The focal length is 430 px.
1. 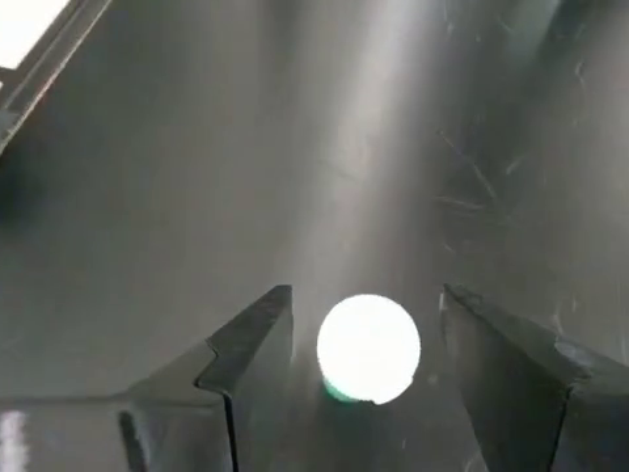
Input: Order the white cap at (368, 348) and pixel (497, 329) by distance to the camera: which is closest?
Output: pixel (497, 329)
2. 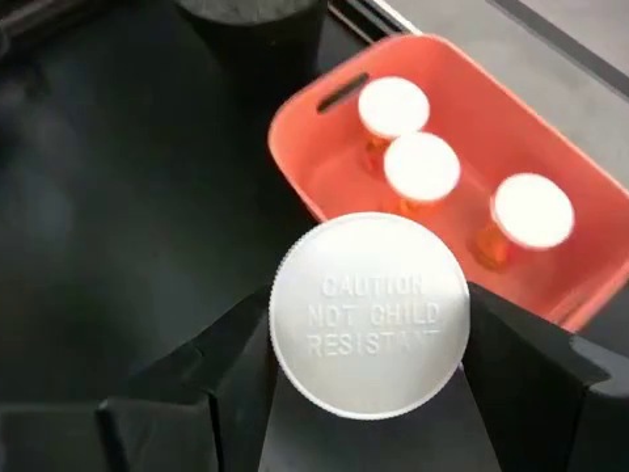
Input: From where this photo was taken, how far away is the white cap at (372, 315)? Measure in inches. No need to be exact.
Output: roughly 4 inches
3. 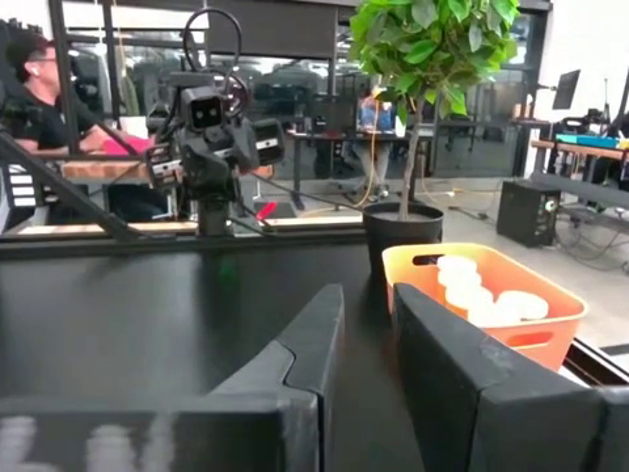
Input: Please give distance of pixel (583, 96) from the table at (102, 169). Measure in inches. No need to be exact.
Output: roughly 155 inches
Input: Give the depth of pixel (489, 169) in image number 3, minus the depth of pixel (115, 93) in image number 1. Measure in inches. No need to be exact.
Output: 187 inches
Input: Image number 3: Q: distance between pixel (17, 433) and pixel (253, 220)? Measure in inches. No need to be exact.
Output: roughly 30 inches
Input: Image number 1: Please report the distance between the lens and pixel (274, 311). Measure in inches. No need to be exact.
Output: roughly 3 inches
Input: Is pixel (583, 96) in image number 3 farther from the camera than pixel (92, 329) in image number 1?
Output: yes
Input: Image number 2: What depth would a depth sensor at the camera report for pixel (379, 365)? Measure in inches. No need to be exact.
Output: roughly 4 inches
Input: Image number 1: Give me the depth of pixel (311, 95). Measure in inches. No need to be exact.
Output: roughly 8 inches
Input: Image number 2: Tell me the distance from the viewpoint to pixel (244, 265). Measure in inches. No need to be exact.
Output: roughly 12 inches
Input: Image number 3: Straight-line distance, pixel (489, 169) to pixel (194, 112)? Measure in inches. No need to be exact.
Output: roughly 196 inches
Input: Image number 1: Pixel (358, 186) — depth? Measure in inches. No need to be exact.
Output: roughly 7 inches
